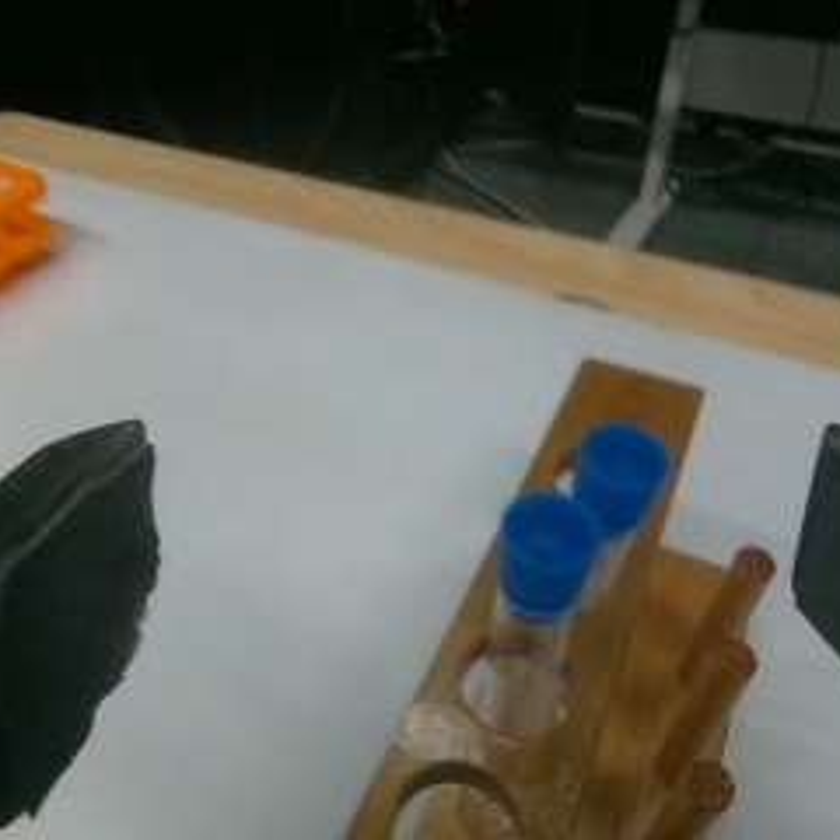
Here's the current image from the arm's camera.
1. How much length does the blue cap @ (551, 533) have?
2.1 cm
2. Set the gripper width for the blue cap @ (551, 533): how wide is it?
1.4 cm
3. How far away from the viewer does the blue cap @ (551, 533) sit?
12.7 cm
